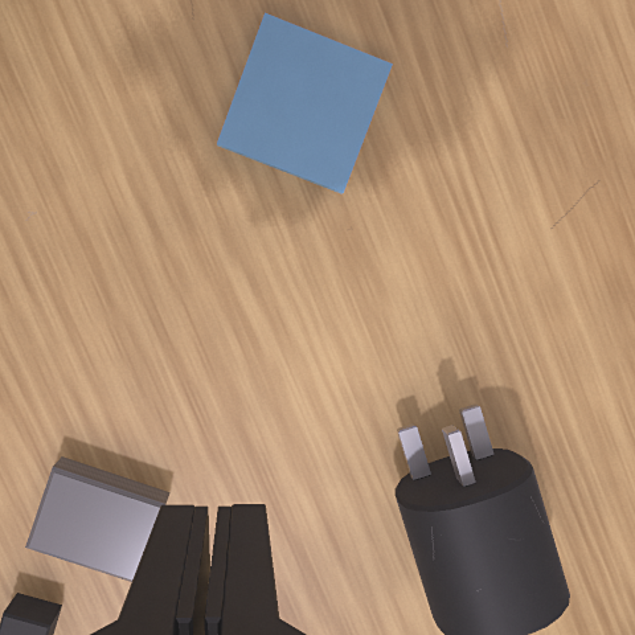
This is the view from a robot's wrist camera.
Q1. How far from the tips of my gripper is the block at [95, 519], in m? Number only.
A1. 0.130

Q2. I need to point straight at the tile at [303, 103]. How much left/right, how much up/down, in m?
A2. 0.021 to the right, then 0.071 up

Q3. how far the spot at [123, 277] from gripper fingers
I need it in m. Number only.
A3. 0.145

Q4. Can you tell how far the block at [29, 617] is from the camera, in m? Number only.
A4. 0.253

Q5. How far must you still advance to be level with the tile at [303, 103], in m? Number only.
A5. 0.147

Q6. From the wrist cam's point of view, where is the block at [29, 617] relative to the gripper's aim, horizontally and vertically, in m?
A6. 0.071 to the left, then 0.092 down

